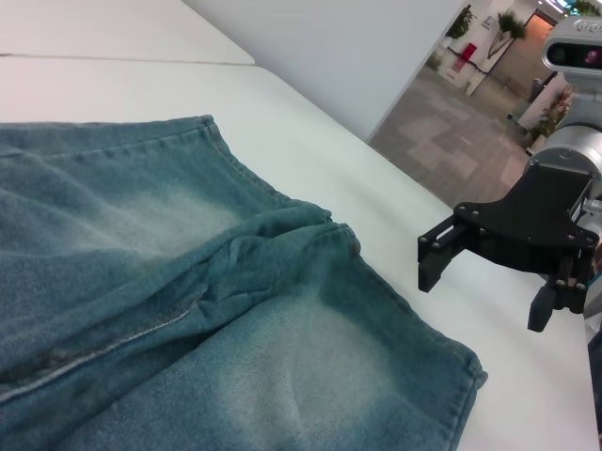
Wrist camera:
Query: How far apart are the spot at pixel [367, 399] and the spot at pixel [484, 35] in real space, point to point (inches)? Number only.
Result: 231.7
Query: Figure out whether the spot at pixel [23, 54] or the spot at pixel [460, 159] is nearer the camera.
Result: spot at pixel [23, 54]
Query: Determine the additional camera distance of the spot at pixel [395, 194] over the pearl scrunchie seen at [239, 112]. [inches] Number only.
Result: pearl scrunchie not visible
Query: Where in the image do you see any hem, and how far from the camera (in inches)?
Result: [464, 411], 15.7 inches
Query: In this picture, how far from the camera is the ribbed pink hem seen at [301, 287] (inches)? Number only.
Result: not in view
